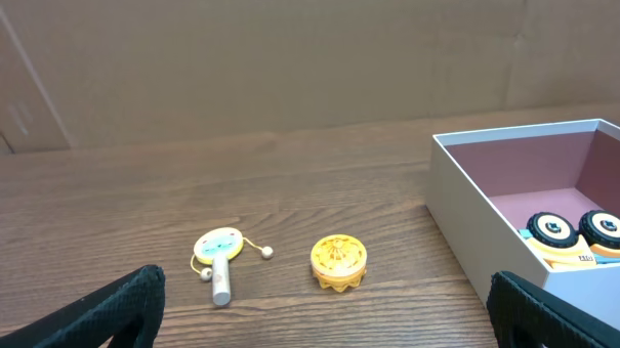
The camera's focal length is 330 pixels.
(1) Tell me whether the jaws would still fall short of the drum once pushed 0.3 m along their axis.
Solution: No.
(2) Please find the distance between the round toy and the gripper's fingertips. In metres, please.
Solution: 0.210 m.
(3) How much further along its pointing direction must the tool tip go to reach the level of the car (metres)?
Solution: 0.128 m.
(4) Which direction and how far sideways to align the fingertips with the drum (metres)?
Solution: Left by 0.112 m.
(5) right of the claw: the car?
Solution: Yes.
